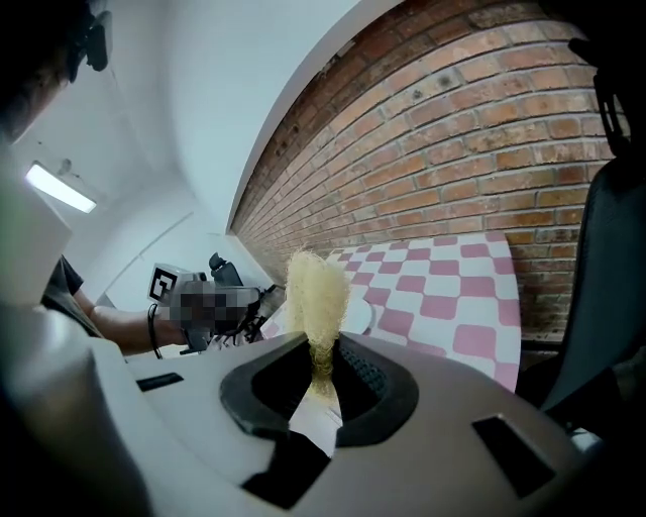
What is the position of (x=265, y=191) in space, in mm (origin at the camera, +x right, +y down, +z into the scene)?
(-390, -478, 1011)

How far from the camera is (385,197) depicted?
0.524m

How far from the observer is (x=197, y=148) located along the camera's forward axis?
94.7 cm

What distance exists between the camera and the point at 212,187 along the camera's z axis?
1302mm

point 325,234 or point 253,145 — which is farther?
point 325,234

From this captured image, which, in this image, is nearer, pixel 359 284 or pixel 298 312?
pixel 298 312

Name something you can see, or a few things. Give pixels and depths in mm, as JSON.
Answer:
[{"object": "plate", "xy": [359, 317], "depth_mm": 413}, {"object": "scrubber", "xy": [318, 290], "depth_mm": 93}]

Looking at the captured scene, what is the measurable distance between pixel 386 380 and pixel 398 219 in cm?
60.1

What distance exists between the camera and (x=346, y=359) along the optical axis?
7.7cm

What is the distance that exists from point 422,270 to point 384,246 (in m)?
0.245

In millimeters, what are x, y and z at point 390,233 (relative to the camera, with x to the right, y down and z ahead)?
(298, -103, 612)

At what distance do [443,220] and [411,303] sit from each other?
1.035ft

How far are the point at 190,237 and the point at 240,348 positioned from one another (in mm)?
3247

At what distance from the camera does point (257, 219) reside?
4.714 feet

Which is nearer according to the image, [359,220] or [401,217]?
[401,217]

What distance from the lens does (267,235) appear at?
1.546m

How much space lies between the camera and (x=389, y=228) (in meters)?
0.602

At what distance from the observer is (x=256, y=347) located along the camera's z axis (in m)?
0.074
